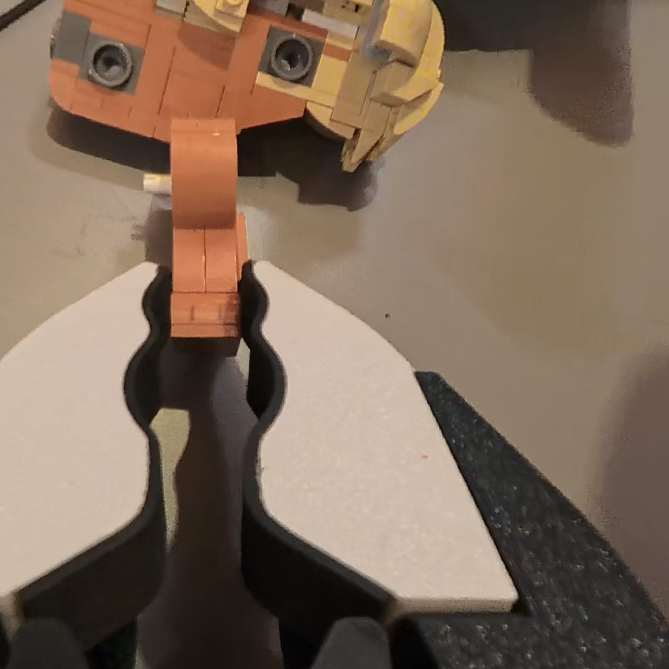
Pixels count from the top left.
The image puts the spot at pixel <415, 221> at a depth of 21 cm.
Between the spot at pixel <564, 340> and the spot at pixel <101, 67>, the one lying at greater depth is the spot at pixel <564, 340>.
From where the picture was taken, the spot at pixel <535, 149> is about 24 cm away.
The camera depth at the spot at pixel <598, 325> is 22 cm.
In this image, the depth of the spot at pixel <415, 58> is roughly 16 cm.
A string stretched from the spot at pixel <415, 58> to the spot at pixel <598, 325> would measure 11 cm.
From the lens, the spot at pixel <510, 375> is about 20 cm away.
